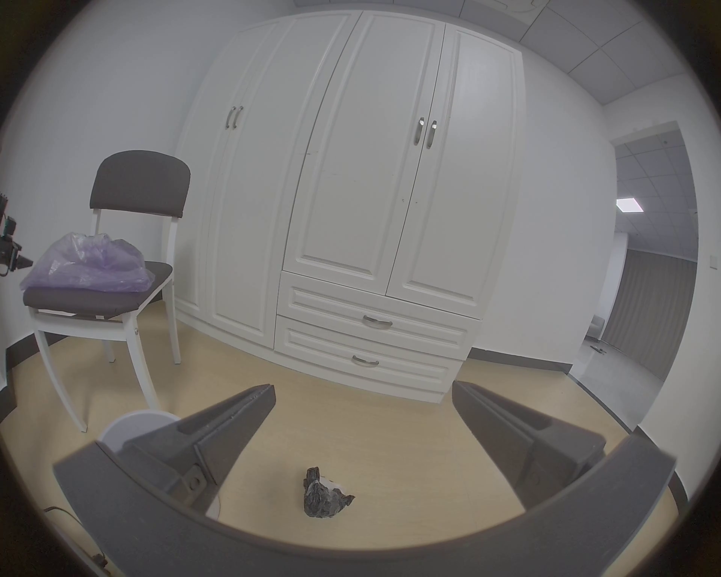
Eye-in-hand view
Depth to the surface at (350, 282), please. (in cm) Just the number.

69.0

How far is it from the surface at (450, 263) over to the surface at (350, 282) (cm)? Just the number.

36.0

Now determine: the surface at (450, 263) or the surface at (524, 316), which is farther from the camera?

surface at (524, 316)

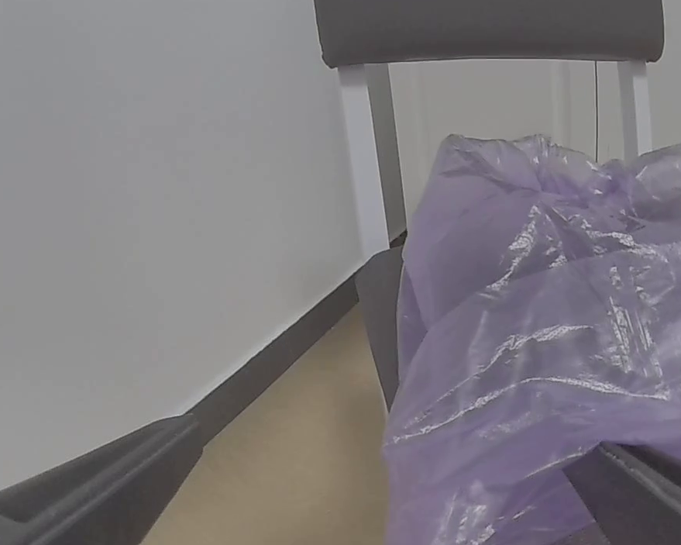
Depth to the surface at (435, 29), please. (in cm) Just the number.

29.8

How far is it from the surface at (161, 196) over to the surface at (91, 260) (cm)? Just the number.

15.1

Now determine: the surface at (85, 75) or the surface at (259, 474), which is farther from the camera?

surface at (259, 474)

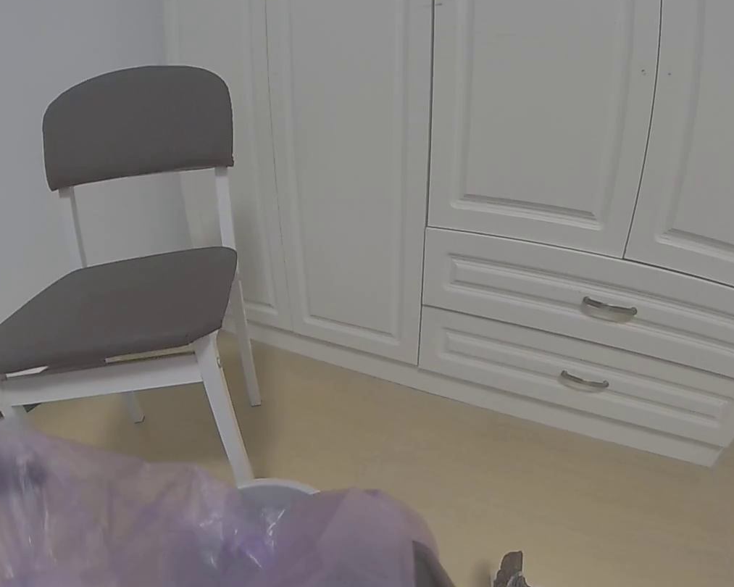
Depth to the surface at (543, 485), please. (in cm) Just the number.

66.8

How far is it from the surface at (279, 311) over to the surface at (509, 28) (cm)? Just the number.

90.3

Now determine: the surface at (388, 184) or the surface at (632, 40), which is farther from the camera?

surface at (388, 184)

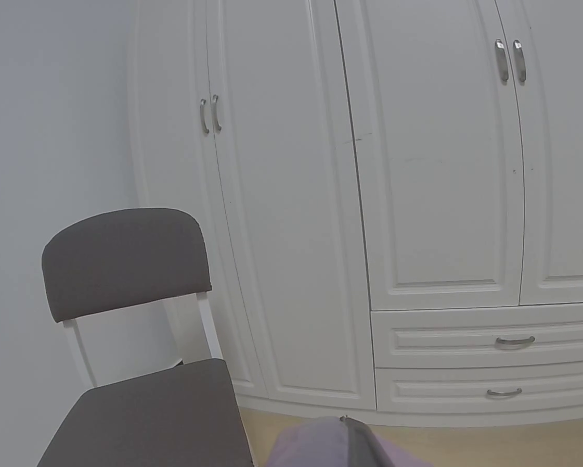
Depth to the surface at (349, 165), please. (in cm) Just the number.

65.1

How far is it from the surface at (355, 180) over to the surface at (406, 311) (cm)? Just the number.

36.0

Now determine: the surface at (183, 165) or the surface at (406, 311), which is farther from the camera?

surface at (183, 165)

